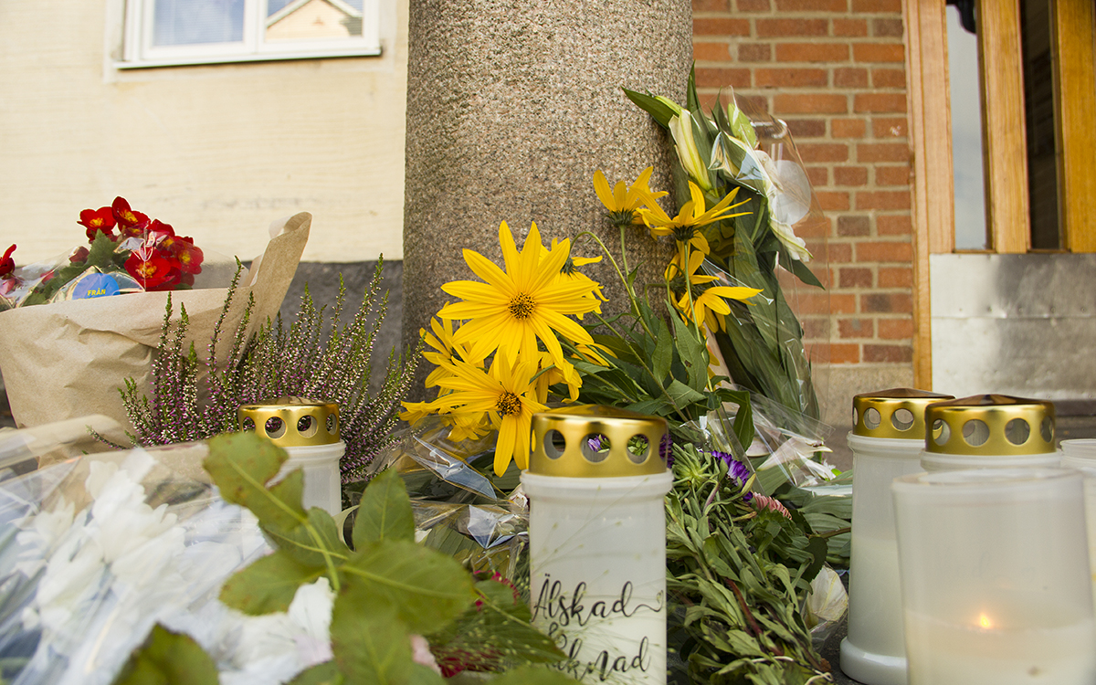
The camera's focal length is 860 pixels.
Based on this photo, what's the distance between the cellophane flower wrap @ (753, 239) and the yellow flower @ (519, 300)?
[a] 8.8 cm
[b] 30.3 cm
[c] 56.2 cm
[d] 16.3 cm
Answer: [b]
is the heather plant closer than 100 cm to the camera
[a] No
[b] Yes
Answer: [b]
Please report the distance between the lens and the cellophane flower wrap @ (753, 239).
[a] 138.0 cm
[b] 242.8 cm
[c] 44.6 cm
[d] 78.5 cm
Answer: [d]
The spot at (424, 461) from the heather plant @ (274, 374), distance?
[a] 7.8 cm
[b] 36.4 cm
[c] 16.9 cm
Answer: [c]
Estimate the distance from the camera to the yellow flower @ (519, 300).
[a] 57.3 cm
[b] 29.3 cm
[c] 7.7 cm
[d] 15.0 cm
Answer: [a]
What's the depth of the green leaf @ (406, 583) in this frame?
[a] 32.6 cm
[b] 23.1 cm
Answer: [a]
If I'm looking through this camera, how far away is the spot at (479, 327)?
[a] 57.5 cm
[b] 111.3 cm
Answer: [a]
